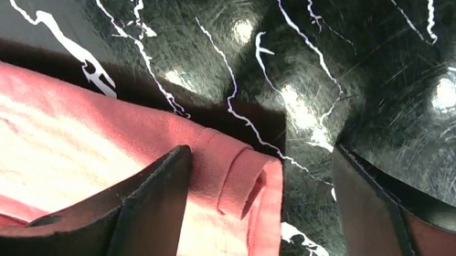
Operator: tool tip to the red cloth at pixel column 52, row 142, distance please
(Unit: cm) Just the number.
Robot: 11.8
